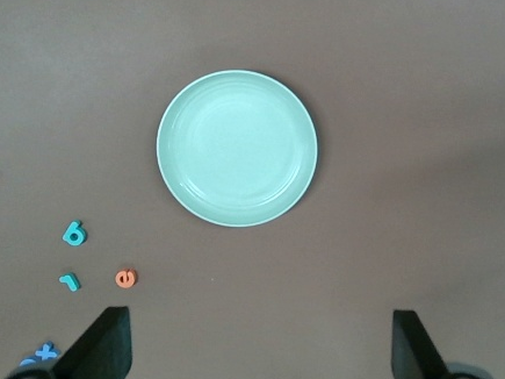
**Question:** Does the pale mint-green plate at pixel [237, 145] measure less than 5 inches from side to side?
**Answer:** no

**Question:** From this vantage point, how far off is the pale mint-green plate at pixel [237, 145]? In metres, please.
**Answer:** 0.574 metres

